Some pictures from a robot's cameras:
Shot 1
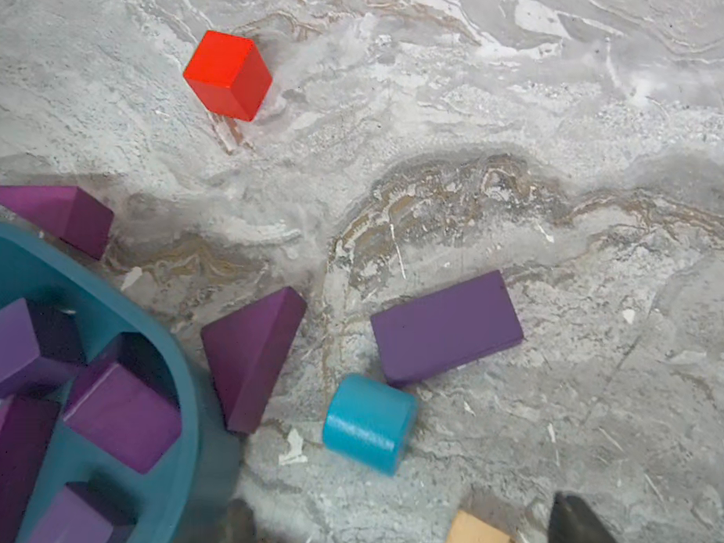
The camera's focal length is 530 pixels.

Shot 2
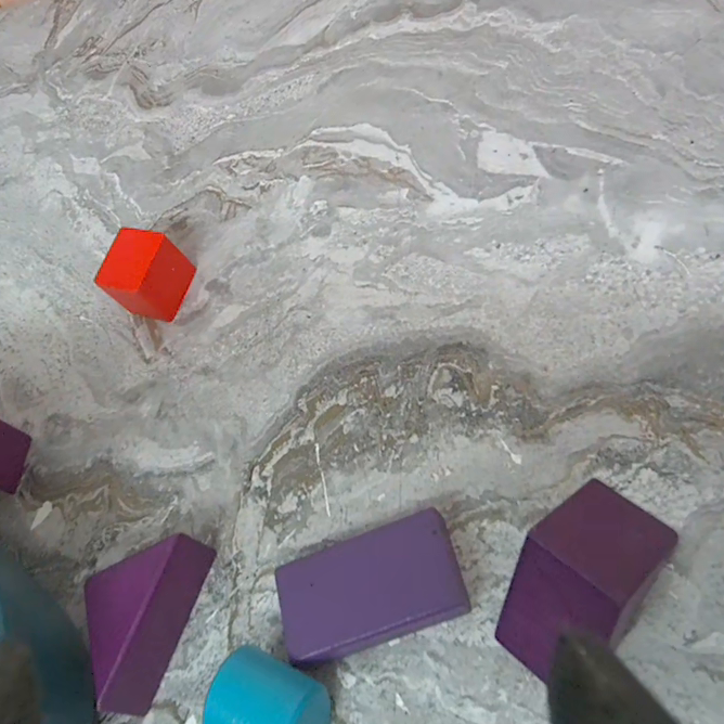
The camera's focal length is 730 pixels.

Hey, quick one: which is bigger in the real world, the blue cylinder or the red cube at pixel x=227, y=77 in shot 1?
red cube
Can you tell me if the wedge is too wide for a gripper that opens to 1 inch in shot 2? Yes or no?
Yes
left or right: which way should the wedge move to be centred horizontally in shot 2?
right
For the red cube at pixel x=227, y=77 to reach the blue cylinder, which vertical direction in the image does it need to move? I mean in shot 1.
down
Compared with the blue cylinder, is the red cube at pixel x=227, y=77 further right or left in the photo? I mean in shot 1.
left
